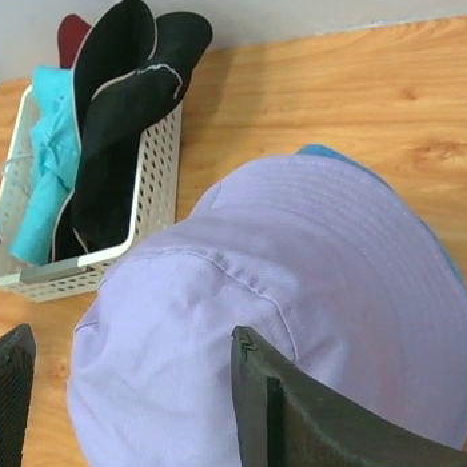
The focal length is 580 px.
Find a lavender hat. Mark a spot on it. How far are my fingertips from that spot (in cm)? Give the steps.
Where the fingertips would meet: at (134, 340), depth: about 14.9 cm
Lavender hat: at (302, 258), depth: about 27.0 cm
Forward = object depth - fingertip depth = 27.0 - 14.9 = 12.1 cm
Right of the fingertips: about 7.4 cm
Down from the fingertips: about -2.3 cm
Straight-line distance = sqrt(forward^2 + right^2 + down^2) = sqrt(12.1^2 + 7.4^2 + (-2.3)^2) = 14.4 cm
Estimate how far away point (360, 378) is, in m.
0.25
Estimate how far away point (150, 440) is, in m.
0.27
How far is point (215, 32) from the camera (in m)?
0.68
